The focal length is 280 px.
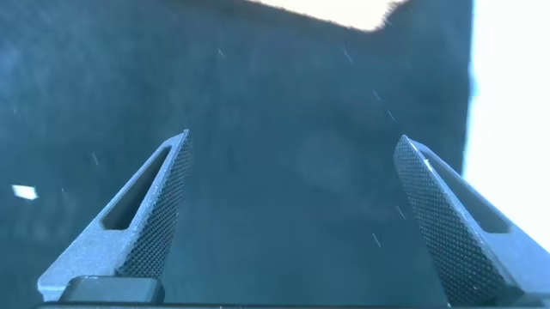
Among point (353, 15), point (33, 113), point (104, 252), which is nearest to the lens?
point (104, 252)

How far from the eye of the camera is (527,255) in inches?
2.94

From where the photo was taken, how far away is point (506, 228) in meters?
0.08

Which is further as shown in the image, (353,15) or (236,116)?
(353,15)

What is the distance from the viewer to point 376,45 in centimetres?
34.5

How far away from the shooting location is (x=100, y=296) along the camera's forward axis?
6.4cm

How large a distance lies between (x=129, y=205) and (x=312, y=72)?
284 millimetres

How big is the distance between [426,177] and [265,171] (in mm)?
221

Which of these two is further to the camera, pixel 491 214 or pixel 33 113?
pixel 33 113

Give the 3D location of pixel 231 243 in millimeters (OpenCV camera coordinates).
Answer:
(-46, 95, 307)

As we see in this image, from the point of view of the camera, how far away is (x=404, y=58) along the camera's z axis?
34.7 cm

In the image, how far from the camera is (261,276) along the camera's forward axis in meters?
0.31

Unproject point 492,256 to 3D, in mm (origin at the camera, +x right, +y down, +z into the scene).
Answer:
(60, 27, 75)

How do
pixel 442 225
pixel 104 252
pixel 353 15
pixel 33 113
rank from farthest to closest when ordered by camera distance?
1. pixel 353 15
2. pixel 33 113
3. pixel 442 225
4. pixel 104 252

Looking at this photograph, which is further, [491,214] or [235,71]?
[235,71]

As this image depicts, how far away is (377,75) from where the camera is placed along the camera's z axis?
1.118 ft

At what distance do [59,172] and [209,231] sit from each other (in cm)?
17.1

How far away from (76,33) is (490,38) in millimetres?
511

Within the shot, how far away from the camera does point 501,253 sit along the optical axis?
0.246 feet

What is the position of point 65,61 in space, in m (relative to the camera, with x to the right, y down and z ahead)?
(-0.228, -0.106, 0.304)

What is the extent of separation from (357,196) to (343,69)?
0.505 feet

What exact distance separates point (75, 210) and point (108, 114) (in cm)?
10.8

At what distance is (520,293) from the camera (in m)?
0.07
